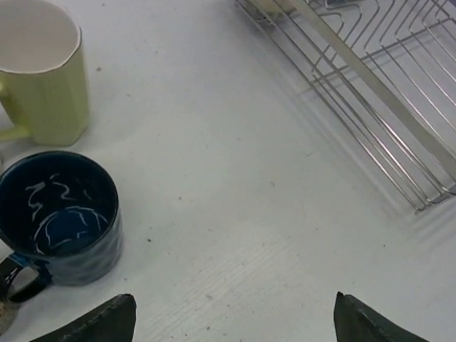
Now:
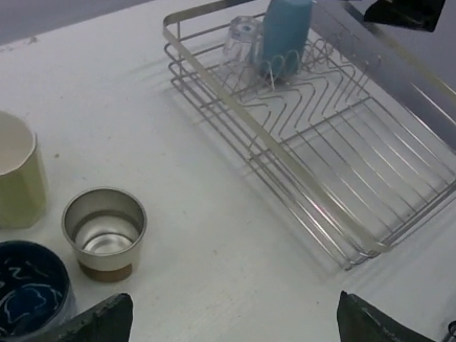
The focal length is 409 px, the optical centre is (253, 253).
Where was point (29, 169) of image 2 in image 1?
[73, 72]
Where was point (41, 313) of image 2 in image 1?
[82, 241]
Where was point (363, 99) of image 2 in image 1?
[440, 22]
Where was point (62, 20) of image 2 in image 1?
out of view
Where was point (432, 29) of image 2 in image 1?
out of view
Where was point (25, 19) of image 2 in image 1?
out of view
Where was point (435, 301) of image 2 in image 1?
out of view
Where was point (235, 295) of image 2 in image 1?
[294, 232]
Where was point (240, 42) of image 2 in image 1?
out of view
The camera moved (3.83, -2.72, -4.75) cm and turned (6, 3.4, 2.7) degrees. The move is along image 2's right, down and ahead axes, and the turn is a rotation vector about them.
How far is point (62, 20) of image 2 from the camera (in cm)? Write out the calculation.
In image 1: out of view, so can't triangulate
Estimated depth ≈ 61.7 cm
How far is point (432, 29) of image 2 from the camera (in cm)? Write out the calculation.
In image 1: out of view, so can't triangulate
Estimated depth ≈ 42.9 cm
